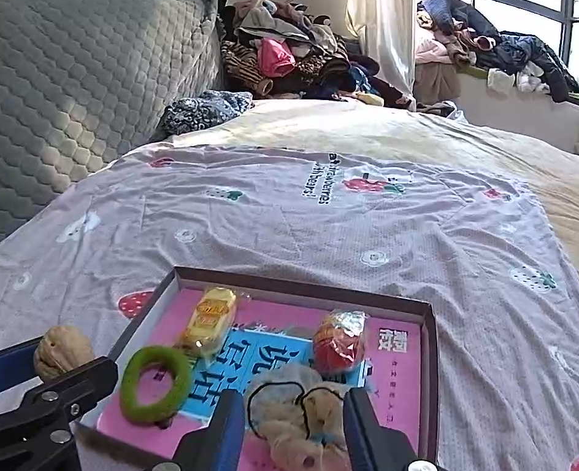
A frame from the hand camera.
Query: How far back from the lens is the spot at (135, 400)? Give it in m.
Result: 0.296 m.
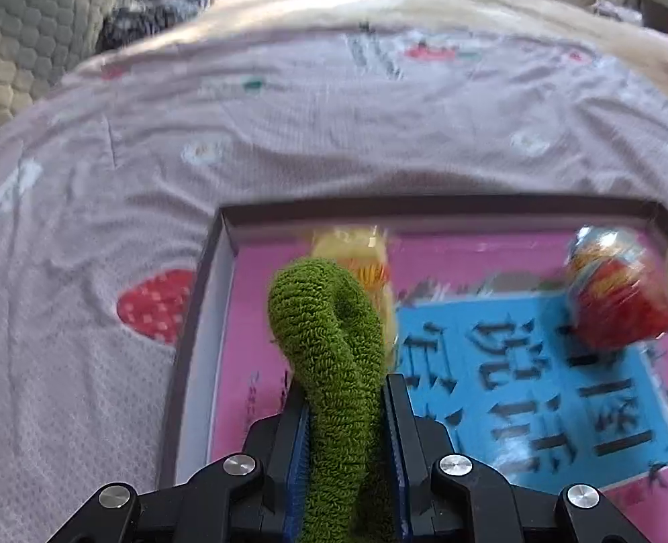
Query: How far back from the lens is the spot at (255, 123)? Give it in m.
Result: 0.345 m.
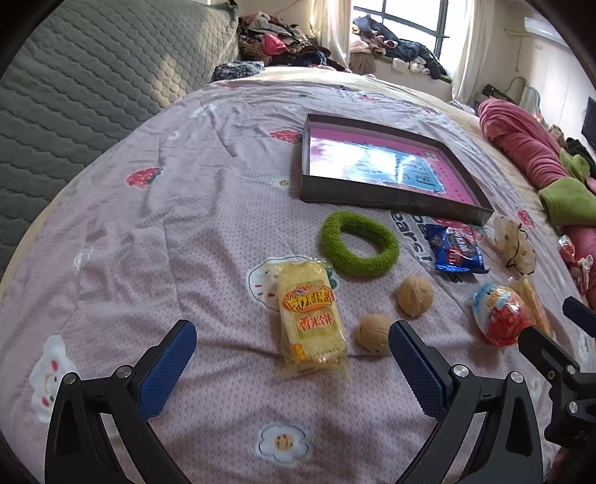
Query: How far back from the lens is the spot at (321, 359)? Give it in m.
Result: 0.134 m.
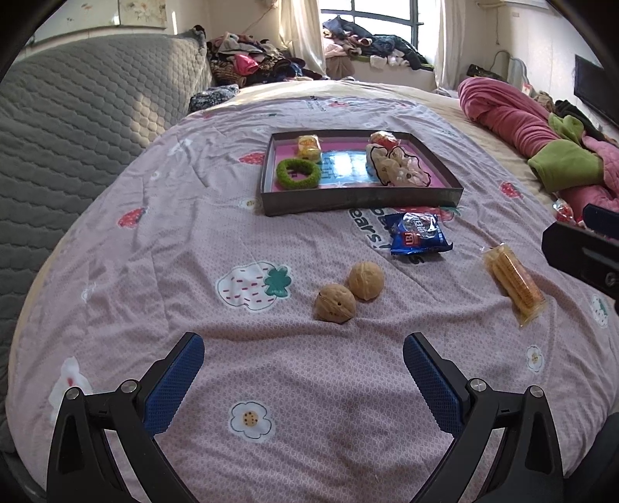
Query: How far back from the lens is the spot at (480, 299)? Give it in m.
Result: 0.194 m.
